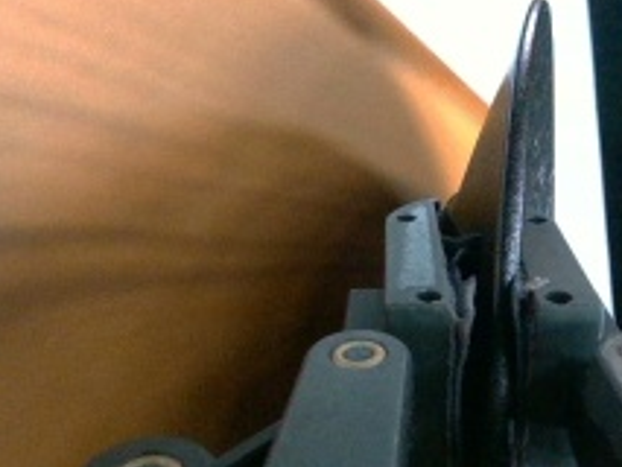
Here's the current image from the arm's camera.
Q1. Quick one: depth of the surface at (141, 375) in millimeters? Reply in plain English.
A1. The surface at (141, 375) sits about 128 mm away.

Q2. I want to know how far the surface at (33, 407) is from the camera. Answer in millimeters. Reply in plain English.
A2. 111 mm from the camera.

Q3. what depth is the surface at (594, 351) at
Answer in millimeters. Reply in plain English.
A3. The depth is 72 mm.

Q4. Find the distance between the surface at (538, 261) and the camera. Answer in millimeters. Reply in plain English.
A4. Its depth is about 87 mm.

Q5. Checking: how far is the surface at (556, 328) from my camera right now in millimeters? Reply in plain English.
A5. 72 mm, roughly.

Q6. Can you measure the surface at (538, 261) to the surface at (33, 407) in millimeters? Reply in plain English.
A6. Straight line: 84 mm.

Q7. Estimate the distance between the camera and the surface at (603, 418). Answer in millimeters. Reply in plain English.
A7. Close to 63 mm.

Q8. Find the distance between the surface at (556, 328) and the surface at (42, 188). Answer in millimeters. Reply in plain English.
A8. About 88 mm apart.

